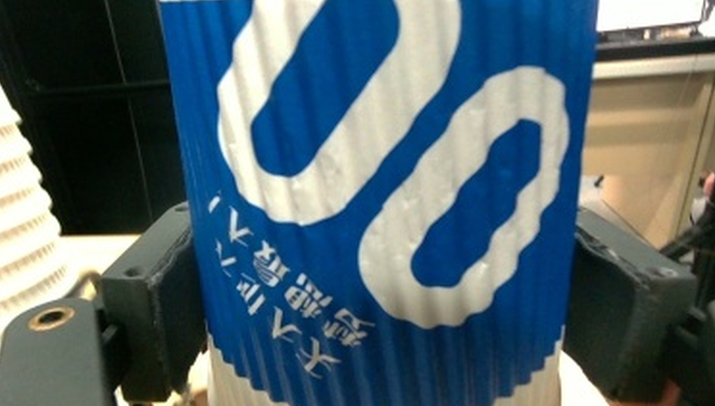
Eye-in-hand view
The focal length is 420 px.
Which of the blue-and-white cup located at (x=385, y=199) and pixel (x=22, y=50) is at the greater distance from the camera?
pixel (x=22, y=50)
Next: pixel (x=49, y=177) or pixel (x=191, y=355), which is closer to the camera?
pixel (x=191, y=355)
Work out how far pixel (x=704, y=47) is from the camera's viewpoint.
1079 millimetres
Guess how far pixel (x=658, y=104) is from the lens.
1465 millimetres
Is the gap between the camera and pixel (x=33, y=177) smaller than 500 millimetres? Reply YES or NO.
YES
How far is pixel (x=22, y=68) from me, looking through this camera?
1151 millimetres
Can you estimate how far pixel (x=704, y=47) is from the blue-and-white cup located at (x=385, y=199)?
1401 millimetres
